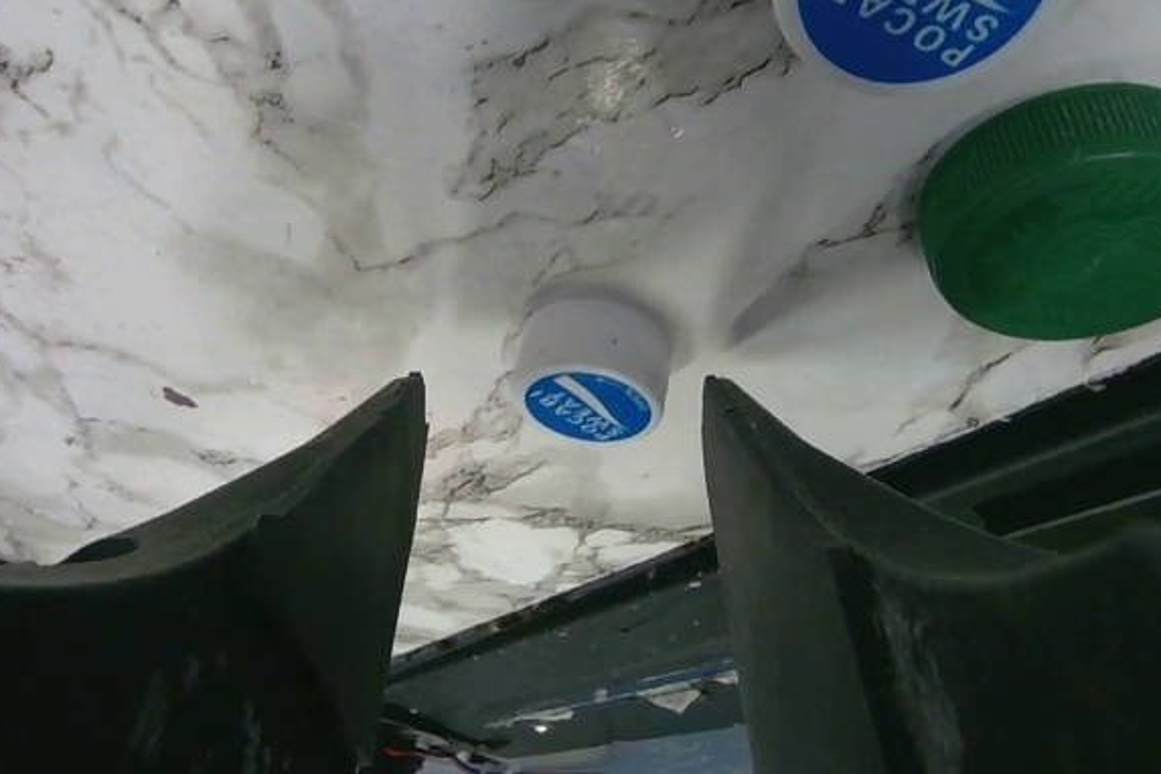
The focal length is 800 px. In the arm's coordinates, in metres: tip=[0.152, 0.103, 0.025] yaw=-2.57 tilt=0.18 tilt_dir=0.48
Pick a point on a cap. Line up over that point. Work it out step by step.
Cap: at (1080, 215)
Spot straight below the gripper: (563, 394)
Gap right in the image: about 0.070 m
Gap up in the image: about 0.054 m
Image right, in the arm's axes = (cos(yaw), sin(yaw)) = (cos(-2.57), sin(-2.57)) = (-0.841, -0.541)
Image up, in the arm's axes = (-sin(yaw), cos(yaw)) = (0.541, -0.841)
Move = gap right * image right + gap up * image up = 0.070 * (-0.841, -0.541) + 0.054 * (0.541, -0.841) = (-0.030, -0.083) m
Target = tip + move = (0.152, 0.103) + (-0.030, -0.083) = (0.122, 0.020) m
Length of the move = sqrt((-0.030)^2 + (-0.083)^2) = 0.088 m
Lined up before the move (within 0.02 m)? 0.088 >= 0.02, so no
